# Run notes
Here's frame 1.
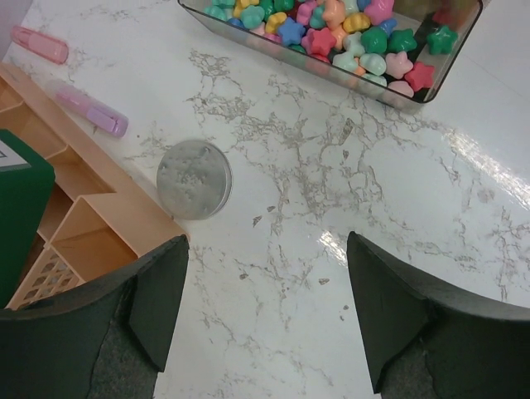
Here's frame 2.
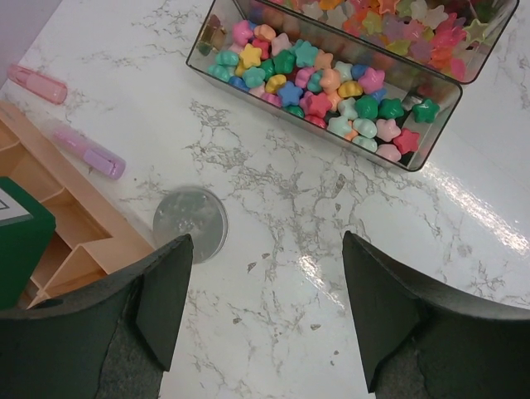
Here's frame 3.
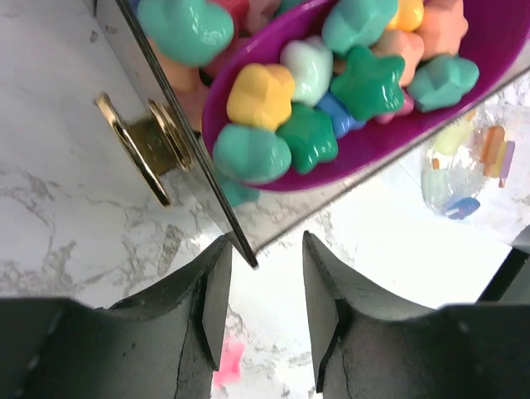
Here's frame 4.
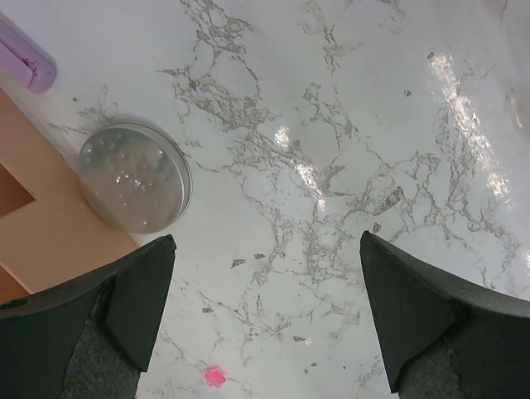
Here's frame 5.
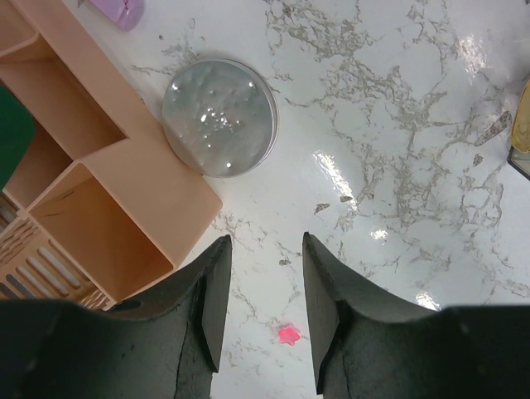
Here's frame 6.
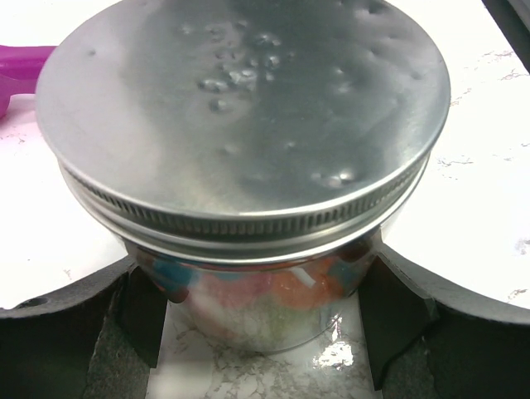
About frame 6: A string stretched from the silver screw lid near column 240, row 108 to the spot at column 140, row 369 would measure 93 mm.
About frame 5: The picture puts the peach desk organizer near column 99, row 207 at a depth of 244 mm.
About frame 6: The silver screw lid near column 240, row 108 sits 58 mm from the camera.
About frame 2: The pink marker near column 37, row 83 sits 392 mm from the camera.
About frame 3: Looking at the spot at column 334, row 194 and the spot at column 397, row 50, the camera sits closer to the spot at column 397, row 50.
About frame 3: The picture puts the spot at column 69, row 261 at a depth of 137 mm.
